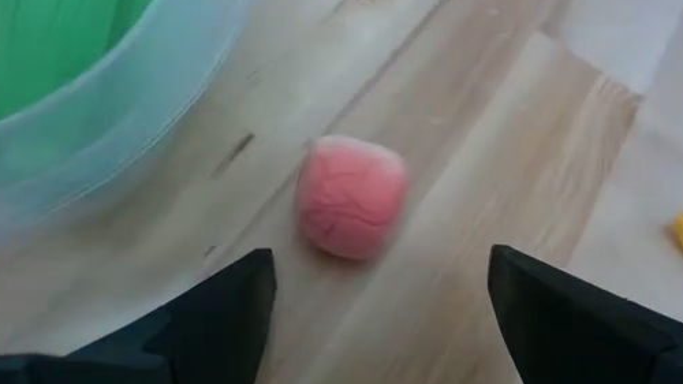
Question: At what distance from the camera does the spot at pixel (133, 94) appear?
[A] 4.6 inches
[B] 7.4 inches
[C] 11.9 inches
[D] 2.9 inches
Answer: D

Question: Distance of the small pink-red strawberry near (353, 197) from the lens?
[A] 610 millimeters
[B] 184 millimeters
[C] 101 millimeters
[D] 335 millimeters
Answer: C

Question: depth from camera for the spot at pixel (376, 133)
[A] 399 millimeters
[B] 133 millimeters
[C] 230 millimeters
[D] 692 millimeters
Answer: B

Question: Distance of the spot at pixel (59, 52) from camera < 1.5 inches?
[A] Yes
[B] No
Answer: B

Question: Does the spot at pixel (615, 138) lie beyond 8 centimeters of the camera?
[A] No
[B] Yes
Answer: B

